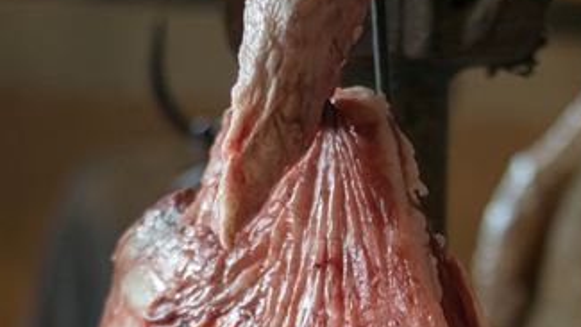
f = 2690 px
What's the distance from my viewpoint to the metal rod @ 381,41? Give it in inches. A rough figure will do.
56 inches, roughly.
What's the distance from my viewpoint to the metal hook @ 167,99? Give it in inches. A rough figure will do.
71 inches, roughly.
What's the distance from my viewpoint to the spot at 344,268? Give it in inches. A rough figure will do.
56 inches, roughly.
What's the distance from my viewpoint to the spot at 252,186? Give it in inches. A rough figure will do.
52 inches, roughly.
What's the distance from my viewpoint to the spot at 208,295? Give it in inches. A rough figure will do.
58 inches, roughly.
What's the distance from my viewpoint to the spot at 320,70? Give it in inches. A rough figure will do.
53 inches, roughly.
